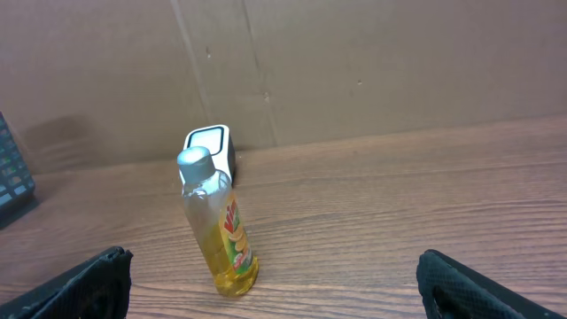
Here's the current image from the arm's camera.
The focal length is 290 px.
**Question:** In the left-right direction, how far is the bottle located at (x=211, y=207) from the fingers (mm)?
**Answer:** left: 65

**Question:** Please estimate how far the bottle located at (x=211, y=207) lies ahead of the gripper tips along its pointing axis. (Unit: mm) Just the number.
**Answer:** 150

